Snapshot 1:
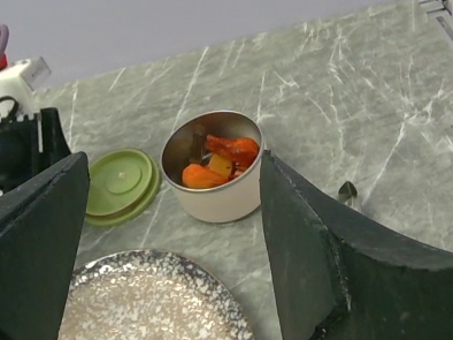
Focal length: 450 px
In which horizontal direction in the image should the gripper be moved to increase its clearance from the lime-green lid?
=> right
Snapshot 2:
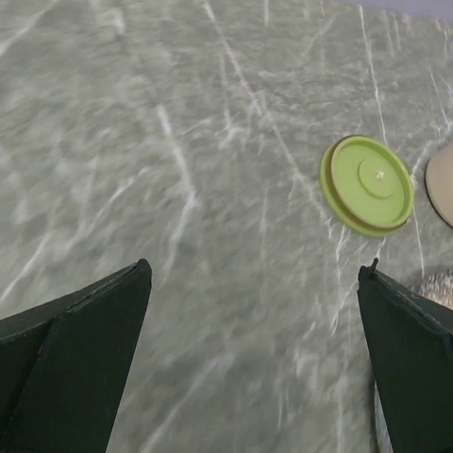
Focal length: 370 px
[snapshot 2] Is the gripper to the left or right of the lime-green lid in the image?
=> left
